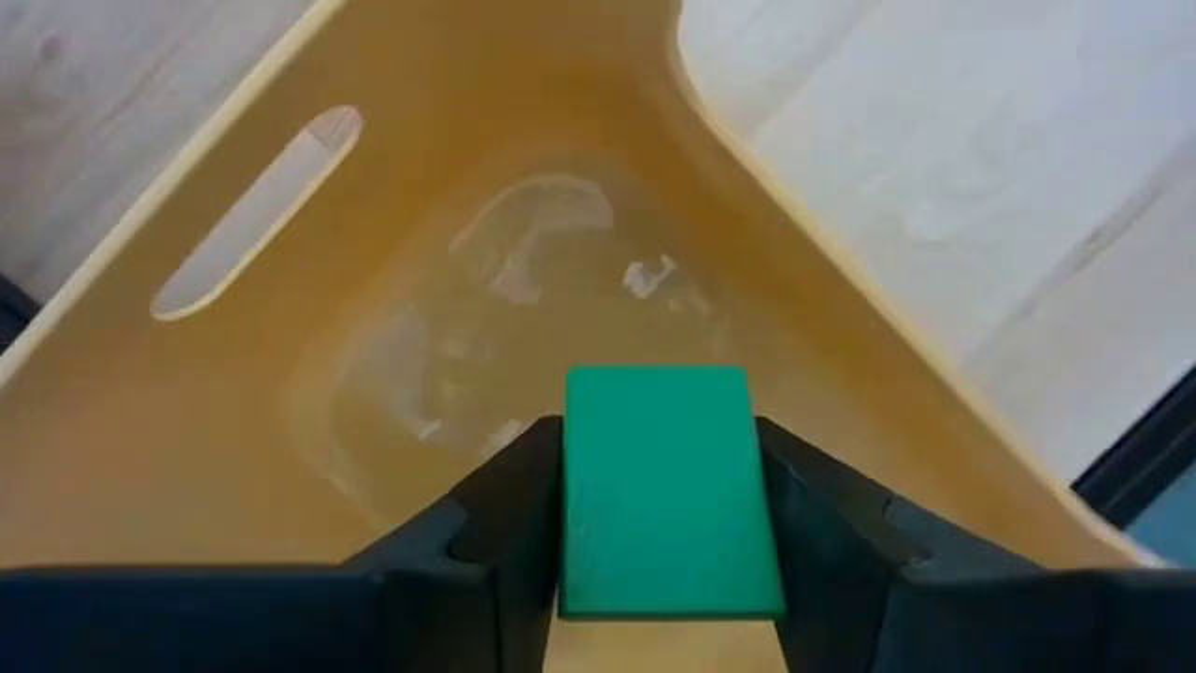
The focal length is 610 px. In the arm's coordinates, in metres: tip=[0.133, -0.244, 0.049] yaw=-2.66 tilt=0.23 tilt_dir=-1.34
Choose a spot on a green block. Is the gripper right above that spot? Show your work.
Green block: pixel (669, 548)
Going straight down, the gripper lands at: (658, 447)
Offset right in the picture ≈ -0.002 m
Offset up in the picture ≈ -0.007 m
Picture right, in the arm's axes = (cos(yaw), sin(yaw)) = (cos(-2.66), sin(-2.66)) = (-0.886, -0.463)
Picture up, in the arm's axes = (-sin(yaw), cos(yaw)) = (0.463, -0.886)
Move = offset right × picture right + offset up × picture up = -0.002 × (-0.886, -0.463) + (-0.007) × (0.463, -0.886) = (-0.001, 0.007) m
New position = tip + move = (0.133, -0.244) + (-0.001, 0.007) = (0.132, -0.237) m
Length of the move = √((-0.001)² + 0.007²) = 0.007 m
Lined up (within 0.02 m)? 0.007 < 0.02, so yes
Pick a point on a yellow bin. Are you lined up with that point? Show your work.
Yellow bin: pixel (546, 227)
Going straight down, the gripper lands at: (658, 447)
Offset right in the picture ≈ -0.022 m
Offset up in the picture ≈ 0.043 m
Picture right, in the arm's axes = (cos(yaw), sin(yaw)) = (cos(-2.66), sin(-2.66)) = (-0.886, -0.463)
Picture up, in the arm's axes = (-sin(yaw), cos(yaw)) = (0.463, -0.886)
Move = offset right × picture right + offset up × picture up = -0.022 × (-0.886, -0.463) + 0.043 × (0.463, -0.886) = (0.039, -0.028) m
New position = tip + move = (0.133, -0.244) + (0.039, -0.028) = (0.172, -0.272) m
Length of the move = √(0.039² + (-0.028)²) = 0.048 m
Lined up (within 0.02 m)? 0.048 ≥ 0.02, so no
